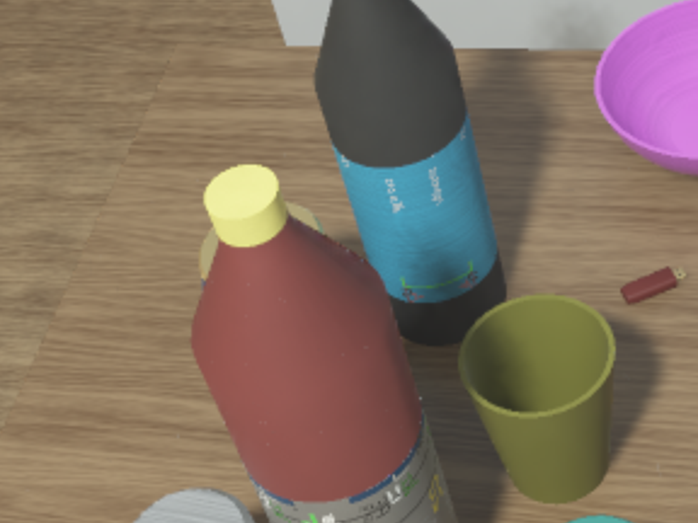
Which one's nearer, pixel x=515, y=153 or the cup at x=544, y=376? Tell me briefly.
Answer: The cup at x=544, y=376, I think.
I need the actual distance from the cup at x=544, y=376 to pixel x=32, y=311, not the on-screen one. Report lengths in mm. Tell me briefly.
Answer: Close to 1290mm.
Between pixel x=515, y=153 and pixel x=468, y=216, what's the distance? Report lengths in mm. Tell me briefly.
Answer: Best guess: 169mm.
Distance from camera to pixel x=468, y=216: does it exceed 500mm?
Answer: yep
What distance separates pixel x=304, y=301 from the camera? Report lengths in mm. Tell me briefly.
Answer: Its depth is about 700mm.
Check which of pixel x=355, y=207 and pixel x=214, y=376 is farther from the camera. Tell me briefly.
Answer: Pixel x=355, y=207 is the farther one.
